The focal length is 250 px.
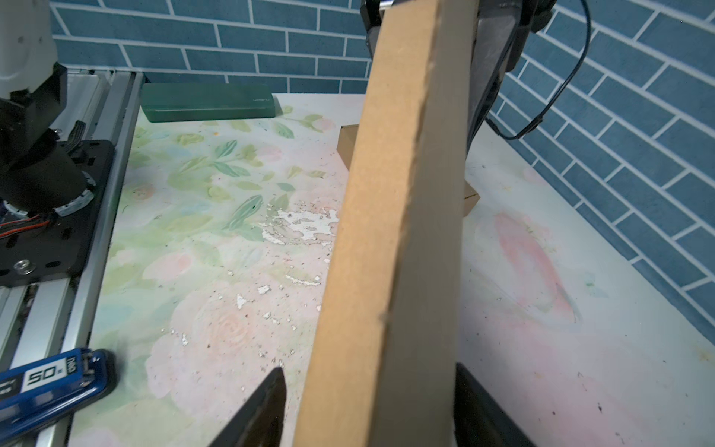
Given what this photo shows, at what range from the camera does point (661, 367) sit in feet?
1.044

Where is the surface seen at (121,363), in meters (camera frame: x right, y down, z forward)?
(-0.210, 0.104, 0.217)

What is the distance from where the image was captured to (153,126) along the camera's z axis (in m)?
0.396

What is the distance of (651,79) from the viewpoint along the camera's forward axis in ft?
1.279

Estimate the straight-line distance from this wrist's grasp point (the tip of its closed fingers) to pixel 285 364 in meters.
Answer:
0.176

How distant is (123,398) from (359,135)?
0.279 m

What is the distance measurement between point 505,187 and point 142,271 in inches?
22.14

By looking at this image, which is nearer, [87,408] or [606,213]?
[87,408]

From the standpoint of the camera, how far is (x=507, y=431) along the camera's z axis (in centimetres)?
6.4

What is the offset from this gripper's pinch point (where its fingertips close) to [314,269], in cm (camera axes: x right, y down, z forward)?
(-5.8, -1.0, 20.9)

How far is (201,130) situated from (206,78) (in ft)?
0.592

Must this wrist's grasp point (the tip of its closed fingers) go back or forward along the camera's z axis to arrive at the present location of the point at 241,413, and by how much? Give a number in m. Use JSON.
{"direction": "back", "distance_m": 0.023}

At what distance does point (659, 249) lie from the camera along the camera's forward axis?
41.0 cm

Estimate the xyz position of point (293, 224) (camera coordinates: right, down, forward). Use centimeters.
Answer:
(-9.3, -1.1, 33.6)

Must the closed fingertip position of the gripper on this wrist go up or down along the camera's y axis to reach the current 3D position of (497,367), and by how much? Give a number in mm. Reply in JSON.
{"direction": "down", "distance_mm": 87}

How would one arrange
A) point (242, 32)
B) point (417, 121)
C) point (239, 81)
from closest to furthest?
point (417, 121)
point (242, 32)
point (239, 81)

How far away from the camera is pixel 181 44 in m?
0.462

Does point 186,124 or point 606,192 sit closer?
point 186,124

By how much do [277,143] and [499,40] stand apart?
36.9cm

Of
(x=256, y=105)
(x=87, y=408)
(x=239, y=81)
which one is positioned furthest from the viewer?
(x=239, y=81)

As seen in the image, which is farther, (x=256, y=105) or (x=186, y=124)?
(x=256, y=105)

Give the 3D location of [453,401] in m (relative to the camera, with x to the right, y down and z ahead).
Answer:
(0.029, 0.051, 0.083)

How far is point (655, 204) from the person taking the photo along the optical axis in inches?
15.98

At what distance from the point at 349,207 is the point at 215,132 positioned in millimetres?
445

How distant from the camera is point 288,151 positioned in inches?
16.59

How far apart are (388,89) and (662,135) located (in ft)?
1.825

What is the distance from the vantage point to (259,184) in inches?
14.41
